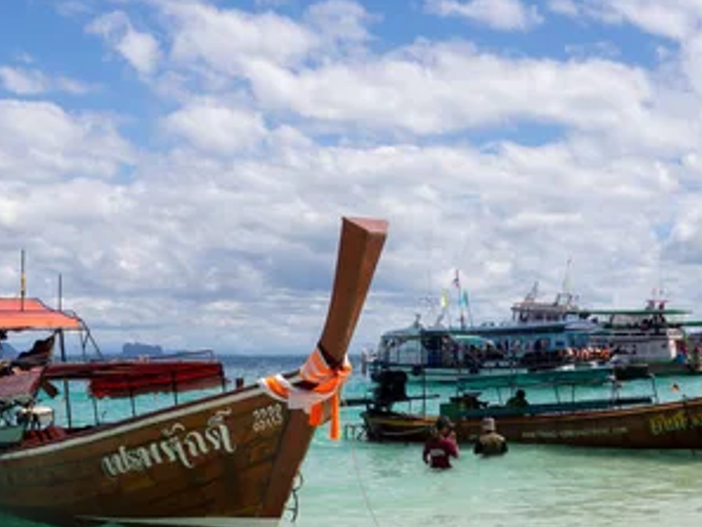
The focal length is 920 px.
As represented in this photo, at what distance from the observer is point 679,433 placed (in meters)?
24.1

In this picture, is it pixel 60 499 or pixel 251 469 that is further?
pixel 60 499

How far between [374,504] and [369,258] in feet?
33.6

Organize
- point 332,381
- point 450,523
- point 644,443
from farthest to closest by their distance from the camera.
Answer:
point 644,443, point 450,523, point 332,381

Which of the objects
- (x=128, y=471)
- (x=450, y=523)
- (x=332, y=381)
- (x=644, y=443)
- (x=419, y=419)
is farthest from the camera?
(x=419, y=419)

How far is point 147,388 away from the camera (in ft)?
53.7

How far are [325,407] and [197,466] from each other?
1915mm

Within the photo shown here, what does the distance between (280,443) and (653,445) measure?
16.6 meters

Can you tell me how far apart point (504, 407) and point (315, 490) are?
10396 mm

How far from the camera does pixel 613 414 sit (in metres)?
25.0

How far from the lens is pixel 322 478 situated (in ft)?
73.4

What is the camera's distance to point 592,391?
65.3m

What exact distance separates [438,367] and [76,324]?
56.4 meters

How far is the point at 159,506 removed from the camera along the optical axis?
12009 millimetres

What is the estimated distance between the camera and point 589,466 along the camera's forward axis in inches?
898

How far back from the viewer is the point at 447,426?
25.5 m

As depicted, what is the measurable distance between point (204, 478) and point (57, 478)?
3033 millimetres

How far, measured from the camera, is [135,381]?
1619 cm

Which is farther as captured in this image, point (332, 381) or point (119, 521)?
point (119, 521)

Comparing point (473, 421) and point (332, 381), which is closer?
point (332, 381)

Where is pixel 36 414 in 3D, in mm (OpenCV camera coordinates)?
(-6154, 2975, 18344)

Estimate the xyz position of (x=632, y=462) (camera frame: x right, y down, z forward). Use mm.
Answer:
(7201, 5092, 23533)

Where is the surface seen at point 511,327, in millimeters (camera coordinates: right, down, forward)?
(12110, 4843, 69205)
